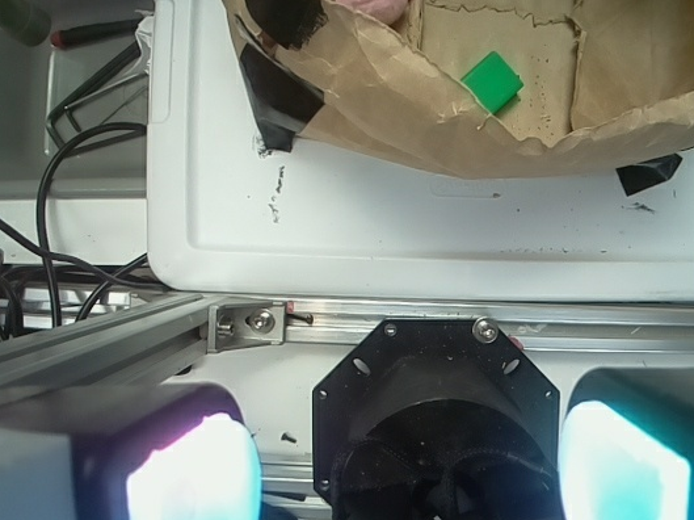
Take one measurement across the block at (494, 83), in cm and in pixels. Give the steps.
Actual size ≈ 3.1 cm
Edge pixels: (476, 64), (510, 100)
Apparent size = √((510 − 476)² + (100 − 64)²) = 50 px
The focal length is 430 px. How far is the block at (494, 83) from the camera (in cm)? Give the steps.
Distance = focal length × actual size / apparent size = 430 × 3.1 / 50 = 26.7 cm
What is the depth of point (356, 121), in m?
0.184
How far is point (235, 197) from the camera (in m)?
0.287
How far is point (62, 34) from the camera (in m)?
0.337
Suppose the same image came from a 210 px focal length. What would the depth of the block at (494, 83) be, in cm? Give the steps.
Distance = focal length × actual size / apparent size = 210 × 3.1 / 50 = 13.0 cm
